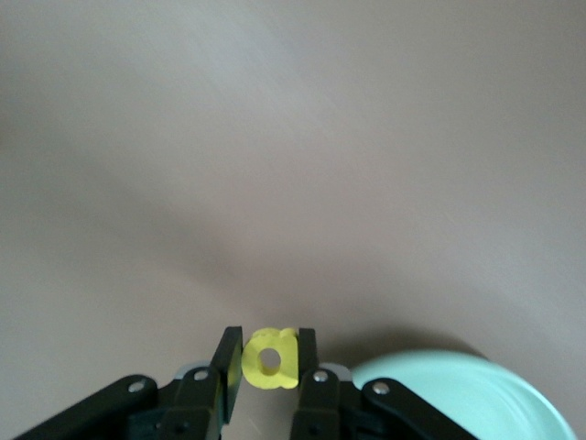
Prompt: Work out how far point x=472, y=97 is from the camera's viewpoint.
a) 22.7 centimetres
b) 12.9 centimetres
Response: a

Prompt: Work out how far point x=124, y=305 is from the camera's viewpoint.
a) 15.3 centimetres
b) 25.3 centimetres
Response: b

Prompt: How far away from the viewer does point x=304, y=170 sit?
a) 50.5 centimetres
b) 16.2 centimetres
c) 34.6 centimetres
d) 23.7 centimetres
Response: d

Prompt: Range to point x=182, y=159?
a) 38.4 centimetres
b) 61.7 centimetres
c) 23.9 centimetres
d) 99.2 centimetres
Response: c

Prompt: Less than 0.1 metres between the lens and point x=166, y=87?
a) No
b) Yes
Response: a

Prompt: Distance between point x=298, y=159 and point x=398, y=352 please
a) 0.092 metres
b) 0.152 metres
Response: b

